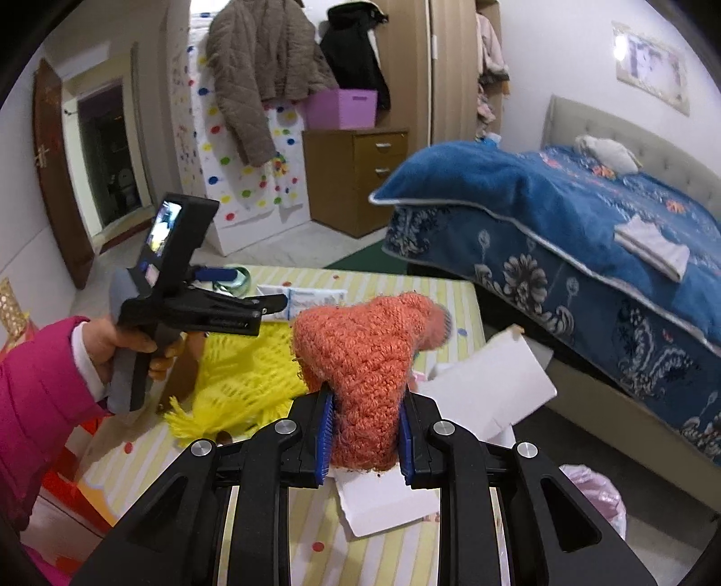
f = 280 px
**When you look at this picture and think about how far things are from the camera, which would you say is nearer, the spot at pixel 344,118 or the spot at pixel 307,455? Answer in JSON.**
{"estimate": "spot at pixel 307,455"}

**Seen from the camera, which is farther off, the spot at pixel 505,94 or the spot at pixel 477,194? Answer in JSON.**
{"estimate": "spot at pixel 505,94"}

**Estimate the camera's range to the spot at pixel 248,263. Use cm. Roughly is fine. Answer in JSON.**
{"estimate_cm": 136}

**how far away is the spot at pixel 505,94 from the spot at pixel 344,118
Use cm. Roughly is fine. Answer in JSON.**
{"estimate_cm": 161}

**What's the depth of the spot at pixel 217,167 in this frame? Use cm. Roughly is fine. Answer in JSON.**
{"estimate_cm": 114}

